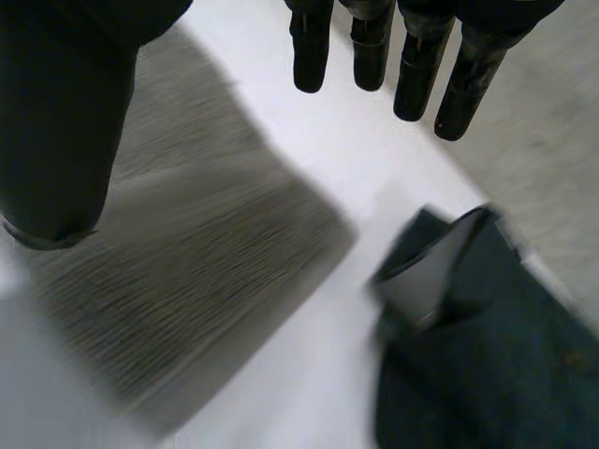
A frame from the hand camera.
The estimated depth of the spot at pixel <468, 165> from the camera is 58.8 centimeters.
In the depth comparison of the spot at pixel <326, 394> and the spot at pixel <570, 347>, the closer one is the spot at pixel <326, 394>.
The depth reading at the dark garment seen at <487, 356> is 17.9 centimeters.
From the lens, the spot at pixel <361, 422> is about 20.7 centimeters away.
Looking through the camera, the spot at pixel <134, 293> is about 16.9 centimeters away.
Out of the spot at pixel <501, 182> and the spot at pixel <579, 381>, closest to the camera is the spot at pixel <579, 381>.
